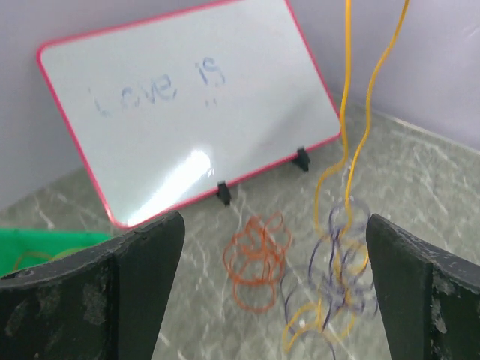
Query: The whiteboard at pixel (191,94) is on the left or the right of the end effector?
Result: left
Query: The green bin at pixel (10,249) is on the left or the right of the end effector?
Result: left
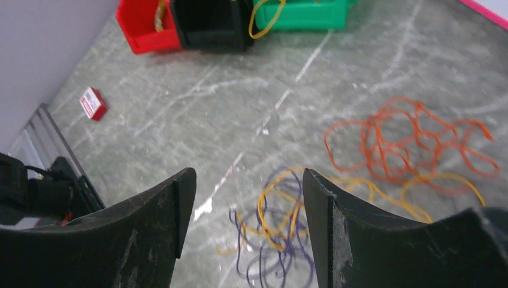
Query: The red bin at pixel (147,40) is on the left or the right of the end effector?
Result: left
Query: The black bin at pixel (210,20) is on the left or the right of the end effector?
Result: left
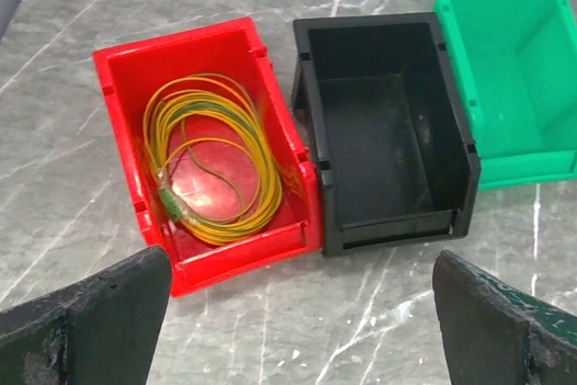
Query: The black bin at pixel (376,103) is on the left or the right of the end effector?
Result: right
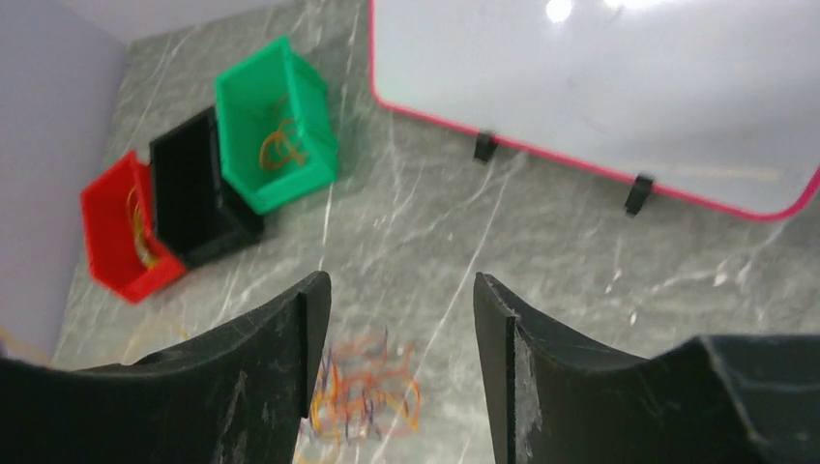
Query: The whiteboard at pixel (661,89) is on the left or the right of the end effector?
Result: right
